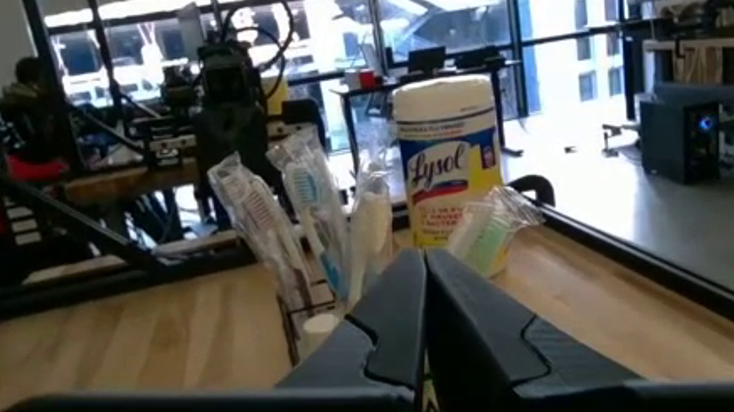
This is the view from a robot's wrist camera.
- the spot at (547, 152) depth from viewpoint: 409 centimetres
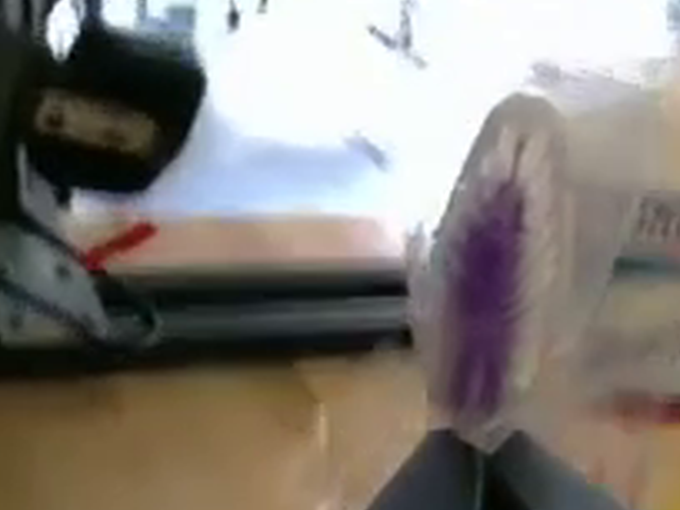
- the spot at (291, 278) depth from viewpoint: 58 centimetres
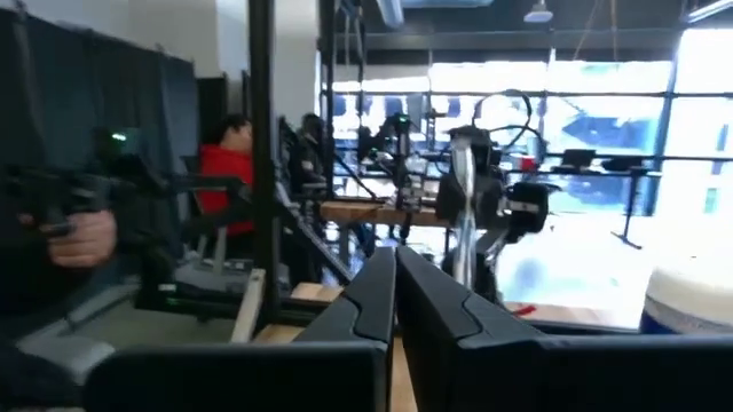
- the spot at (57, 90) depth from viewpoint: 222 centimetres
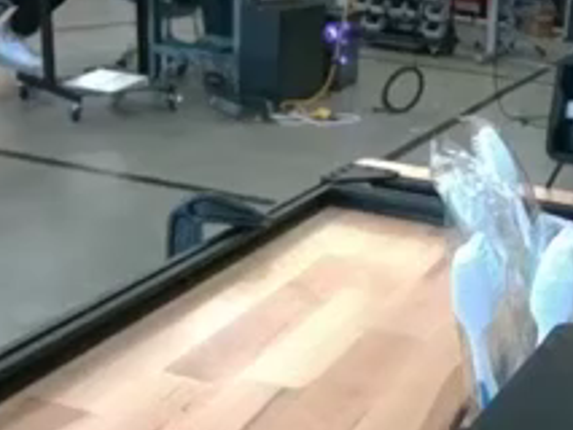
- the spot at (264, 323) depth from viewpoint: 59 centimetres
